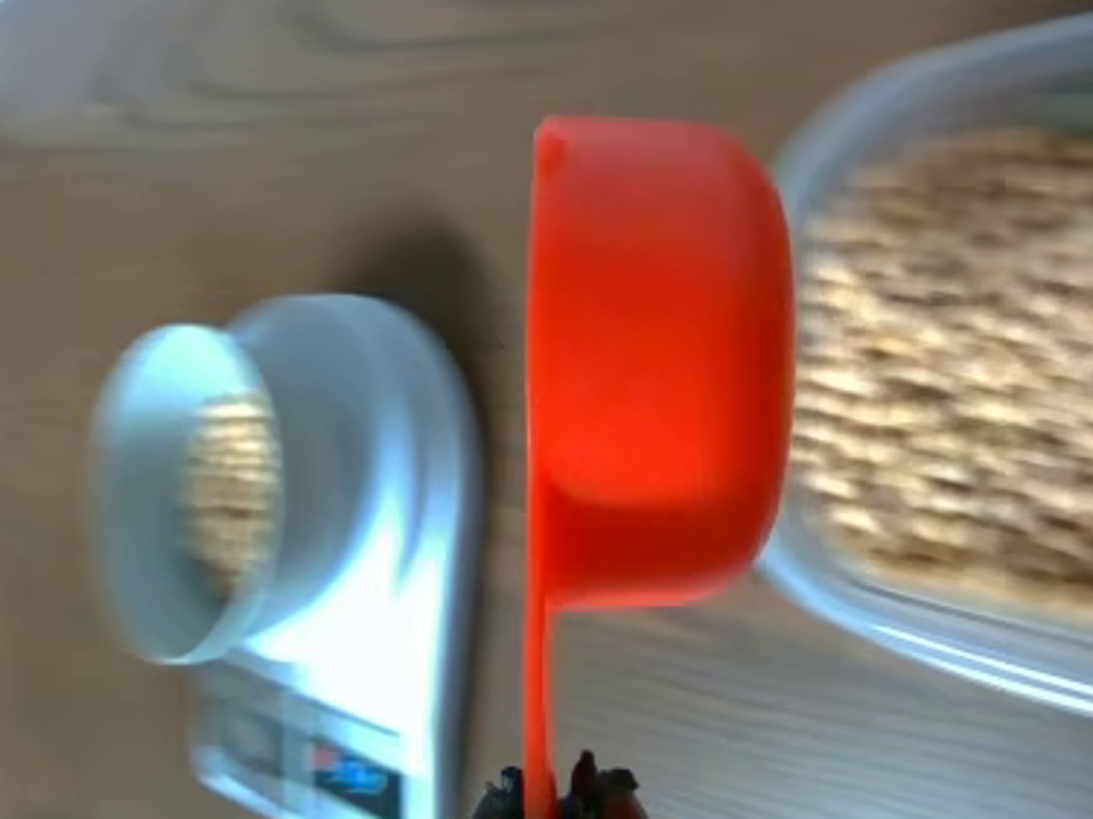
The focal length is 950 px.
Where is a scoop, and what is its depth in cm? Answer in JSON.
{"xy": [660, 266], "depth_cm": 9.3}
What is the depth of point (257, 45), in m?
0.446
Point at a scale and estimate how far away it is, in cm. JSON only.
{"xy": [327, 660], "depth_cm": 36.6}
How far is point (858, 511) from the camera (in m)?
0.199
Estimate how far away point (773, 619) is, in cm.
27.6
